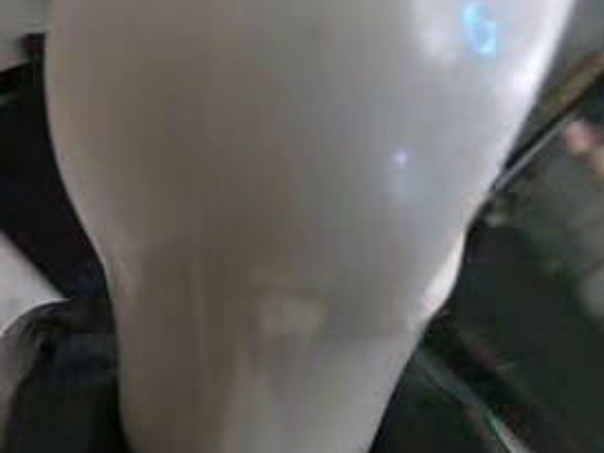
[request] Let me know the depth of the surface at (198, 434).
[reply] 6.6 cm
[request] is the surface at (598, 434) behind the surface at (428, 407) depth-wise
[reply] Yes
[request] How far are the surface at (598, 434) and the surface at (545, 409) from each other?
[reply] 7.9 cm
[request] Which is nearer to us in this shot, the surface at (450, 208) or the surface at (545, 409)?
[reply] The surface at (450, 208)
